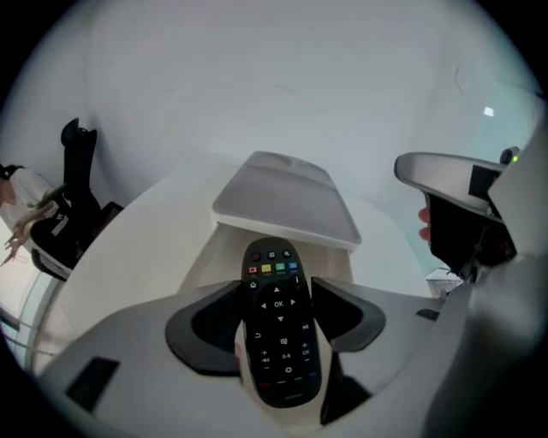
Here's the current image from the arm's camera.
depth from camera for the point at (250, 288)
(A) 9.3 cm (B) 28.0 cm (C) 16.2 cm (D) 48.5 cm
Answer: A
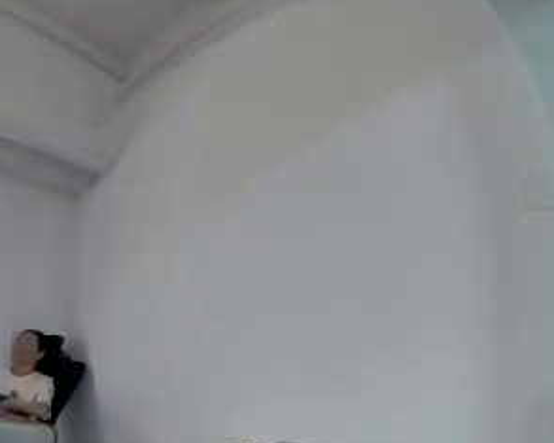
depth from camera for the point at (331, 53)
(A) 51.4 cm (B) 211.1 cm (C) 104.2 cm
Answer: C
